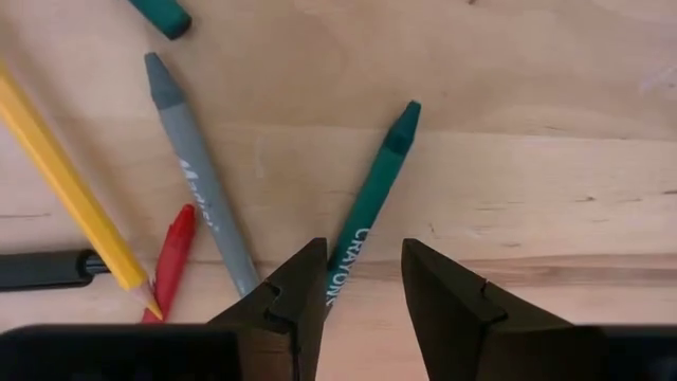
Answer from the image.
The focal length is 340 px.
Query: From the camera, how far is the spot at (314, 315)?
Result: 7.9 centimetres.
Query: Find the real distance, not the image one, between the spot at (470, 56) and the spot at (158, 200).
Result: 9.9 centimetres.
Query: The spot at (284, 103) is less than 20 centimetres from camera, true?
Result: Yes.
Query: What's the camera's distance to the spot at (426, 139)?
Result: 9.9 centimetres.
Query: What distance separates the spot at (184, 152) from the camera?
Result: 9.5 centimetres.
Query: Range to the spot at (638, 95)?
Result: 9.5 centimetres.
